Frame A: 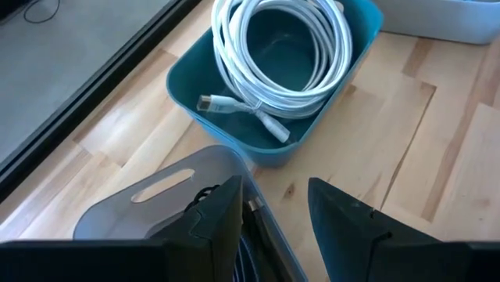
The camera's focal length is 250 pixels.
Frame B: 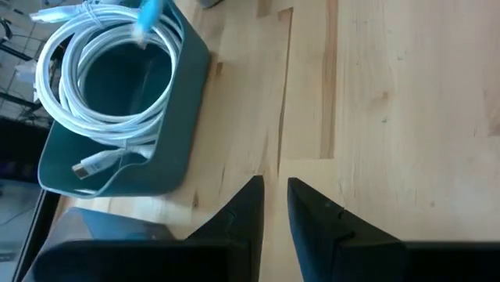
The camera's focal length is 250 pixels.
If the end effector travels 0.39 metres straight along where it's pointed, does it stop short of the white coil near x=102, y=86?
No.
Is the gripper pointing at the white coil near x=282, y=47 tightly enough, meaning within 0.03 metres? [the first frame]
No.
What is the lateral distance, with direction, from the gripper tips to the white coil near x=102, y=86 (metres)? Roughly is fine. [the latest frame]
0.19 metres left.
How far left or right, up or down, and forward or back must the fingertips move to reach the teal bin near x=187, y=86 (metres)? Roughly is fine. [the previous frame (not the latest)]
0.08 metres left, 0.02 metres up, 0.17 metres forward.
